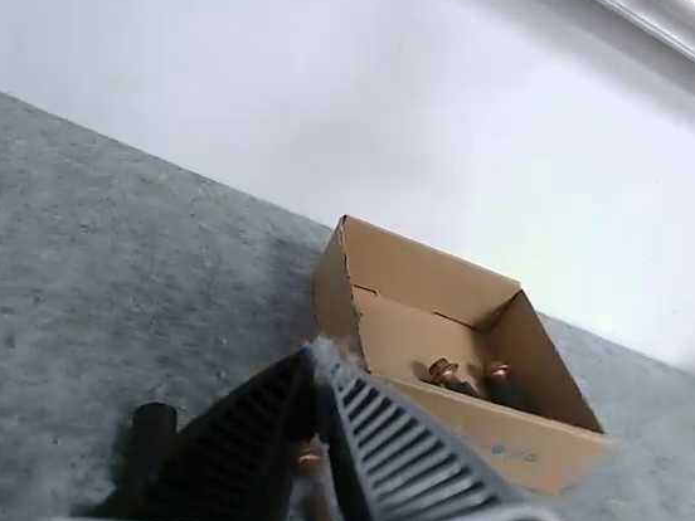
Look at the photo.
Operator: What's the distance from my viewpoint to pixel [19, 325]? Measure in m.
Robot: 0.257
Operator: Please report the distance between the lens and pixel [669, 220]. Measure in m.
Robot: 0.507
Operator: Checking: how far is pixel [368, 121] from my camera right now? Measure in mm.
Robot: 441
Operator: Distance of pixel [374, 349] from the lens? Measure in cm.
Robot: 36.5
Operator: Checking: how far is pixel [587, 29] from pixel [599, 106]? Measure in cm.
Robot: 6.1
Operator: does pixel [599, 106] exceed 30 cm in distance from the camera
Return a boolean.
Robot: True
